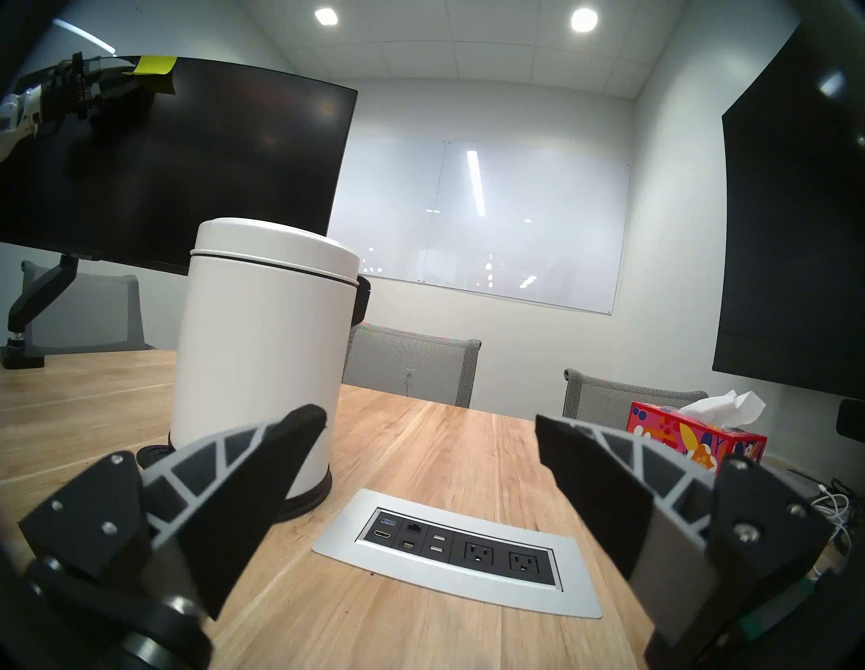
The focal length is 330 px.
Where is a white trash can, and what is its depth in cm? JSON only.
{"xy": [274, 294], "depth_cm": 26.5}
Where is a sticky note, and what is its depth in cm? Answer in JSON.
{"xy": [151, 63], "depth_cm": 37.6}
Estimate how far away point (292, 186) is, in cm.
49.8
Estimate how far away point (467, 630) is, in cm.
19.8
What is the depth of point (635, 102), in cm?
232.6
